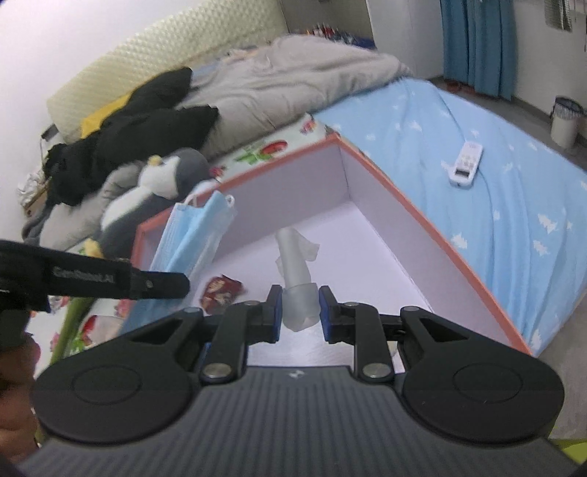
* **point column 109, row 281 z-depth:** 0.104m
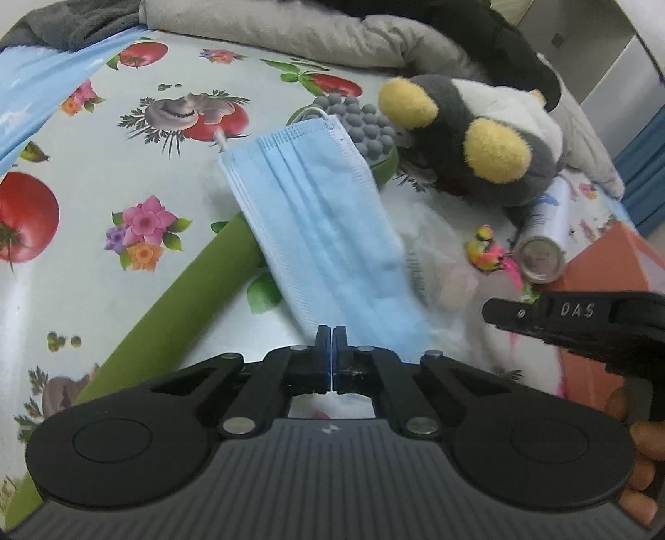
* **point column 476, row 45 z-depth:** 0.349m
